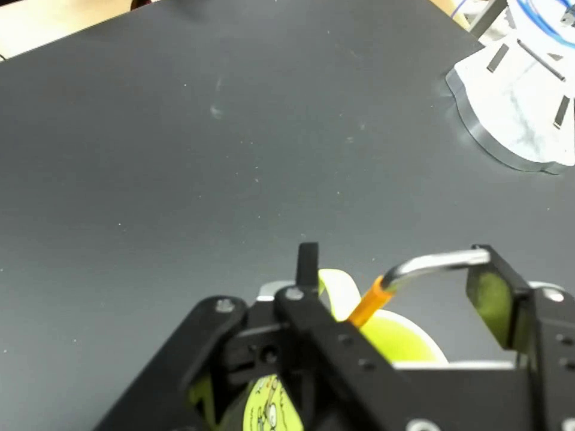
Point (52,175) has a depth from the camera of twelve inches.
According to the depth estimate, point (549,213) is nineteen inches from the camera.
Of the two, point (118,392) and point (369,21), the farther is point (369,21).
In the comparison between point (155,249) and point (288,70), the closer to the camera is point (155,249).
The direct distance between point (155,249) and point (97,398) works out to four inches.
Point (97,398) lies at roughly ten inches from the camera.
